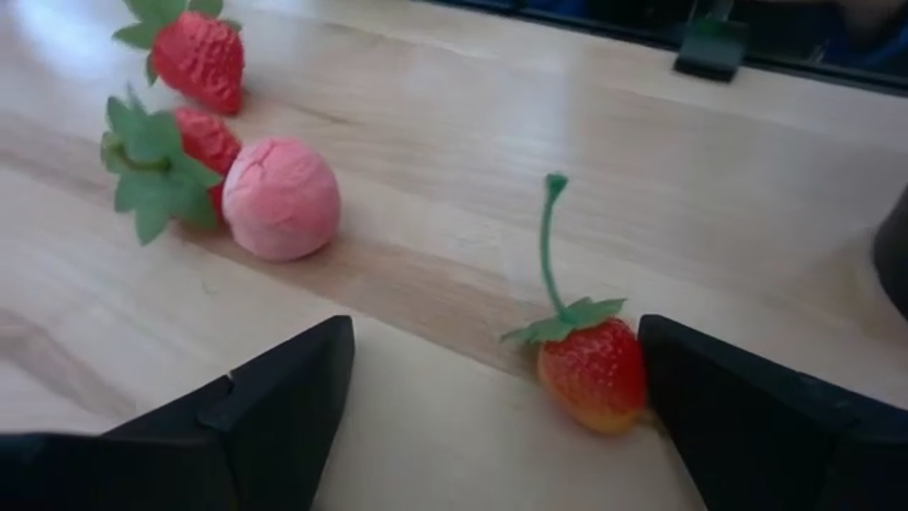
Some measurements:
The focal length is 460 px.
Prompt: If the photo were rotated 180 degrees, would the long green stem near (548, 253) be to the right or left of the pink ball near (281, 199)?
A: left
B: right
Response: A

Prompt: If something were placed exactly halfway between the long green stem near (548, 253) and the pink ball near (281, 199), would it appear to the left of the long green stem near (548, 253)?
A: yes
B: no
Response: A

